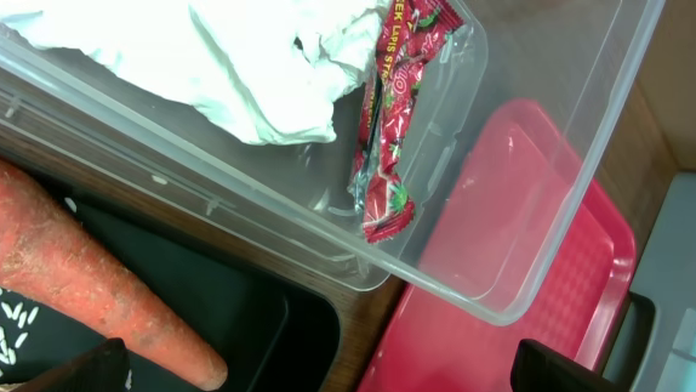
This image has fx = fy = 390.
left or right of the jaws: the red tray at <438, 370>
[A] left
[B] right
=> [B] right
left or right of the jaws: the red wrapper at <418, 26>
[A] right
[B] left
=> [A] right
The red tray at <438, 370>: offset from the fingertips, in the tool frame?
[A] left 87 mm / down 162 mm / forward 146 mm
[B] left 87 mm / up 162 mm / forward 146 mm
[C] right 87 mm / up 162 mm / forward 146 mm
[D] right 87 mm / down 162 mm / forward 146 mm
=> [D] right 87 mm / down 162 mm / forward 146 mm
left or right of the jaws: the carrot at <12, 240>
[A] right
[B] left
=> [B] left
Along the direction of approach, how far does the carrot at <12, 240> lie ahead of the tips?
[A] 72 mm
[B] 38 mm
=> [B] 38 mm
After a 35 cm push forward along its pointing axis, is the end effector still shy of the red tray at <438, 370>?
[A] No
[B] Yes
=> [A] No
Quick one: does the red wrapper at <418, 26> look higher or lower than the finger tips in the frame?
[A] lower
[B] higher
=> [B] higher
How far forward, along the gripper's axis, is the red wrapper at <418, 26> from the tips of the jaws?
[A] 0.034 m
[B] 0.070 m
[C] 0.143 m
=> [C] 0.143 m
